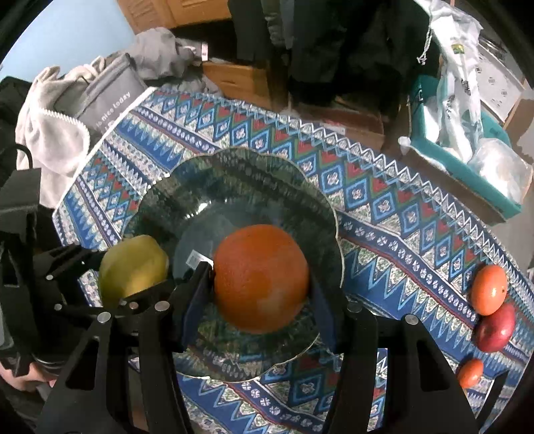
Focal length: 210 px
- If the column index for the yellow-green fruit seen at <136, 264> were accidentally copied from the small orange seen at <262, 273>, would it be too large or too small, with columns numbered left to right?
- Too large.
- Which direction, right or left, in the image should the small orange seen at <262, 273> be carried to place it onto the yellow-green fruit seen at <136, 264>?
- Left.
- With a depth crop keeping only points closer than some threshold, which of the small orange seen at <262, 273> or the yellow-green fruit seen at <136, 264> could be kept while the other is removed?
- The small orange.
